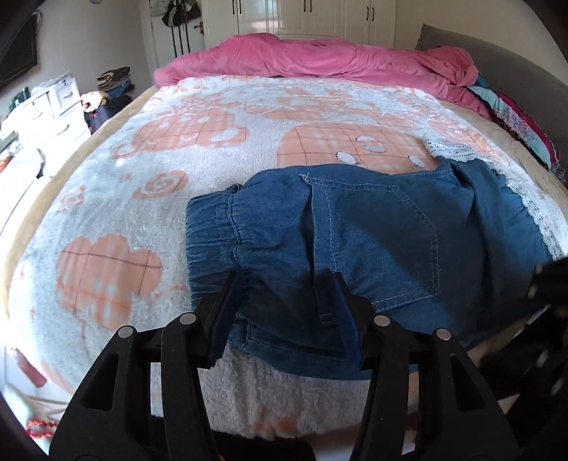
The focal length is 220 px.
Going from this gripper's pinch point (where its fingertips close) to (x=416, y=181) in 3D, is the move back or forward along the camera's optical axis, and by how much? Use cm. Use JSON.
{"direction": "forward", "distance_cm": 4.3}

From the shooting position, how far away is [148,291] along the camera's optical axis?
0.140 m

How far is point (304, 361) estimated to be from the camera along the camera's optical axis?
0.102 meters

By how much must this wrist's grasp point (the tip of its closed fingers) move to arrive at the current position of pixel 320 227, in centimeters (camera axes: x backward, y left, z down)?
(-0.2, -2.2, -3.4)

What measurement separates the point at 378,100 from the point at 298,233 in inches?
20.55

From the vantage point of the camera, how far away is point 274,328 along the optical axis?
0.105 meters

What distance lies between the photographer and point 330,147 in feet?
0.908

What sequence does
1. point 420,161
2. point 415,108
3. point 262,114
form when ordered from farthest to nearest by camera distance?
point 415,108 > point 262,114 > point 420,161

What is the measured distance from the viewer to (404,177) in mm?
179

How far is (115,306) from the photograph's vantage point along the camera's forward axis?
0.419ft

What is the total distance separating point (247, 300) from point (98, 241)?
0.179 meters

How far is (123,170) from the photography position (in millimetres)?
251

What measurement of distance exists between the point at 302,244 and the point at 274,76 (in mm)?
766

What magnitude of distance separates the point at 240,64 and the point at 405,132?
60.9 cm

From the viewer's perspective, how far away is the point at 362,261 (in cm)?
12.6

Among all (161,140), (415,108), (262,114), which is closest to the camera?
(161,140)

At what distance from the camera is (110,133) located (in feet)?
1.220

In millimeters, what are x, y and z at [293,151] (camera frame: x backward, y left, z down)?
(-267, -11, -96)

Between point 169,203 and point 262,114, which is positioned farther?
point 262,114

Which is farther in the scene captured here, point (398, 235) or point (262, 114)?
point (262, 114)

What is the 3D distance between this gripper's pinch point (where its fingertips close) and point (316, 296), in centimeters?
2.6

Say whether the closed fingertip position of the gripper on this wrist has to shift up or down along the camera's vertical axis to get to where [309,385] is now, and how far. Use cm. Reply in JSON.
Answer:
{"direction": "down", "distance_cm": 6.5}

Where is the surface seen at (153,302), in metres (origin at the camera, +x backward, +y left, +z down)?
(-0.135, 0.097, 0.057)

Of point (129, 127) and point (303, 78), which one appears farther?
point (303, 78)

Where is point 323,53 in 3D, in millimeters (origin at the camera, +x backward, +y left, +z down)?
(-631, -149, -657)

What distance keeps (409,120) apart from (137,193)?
20.11 inches

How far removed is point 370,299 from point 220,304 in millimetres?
82
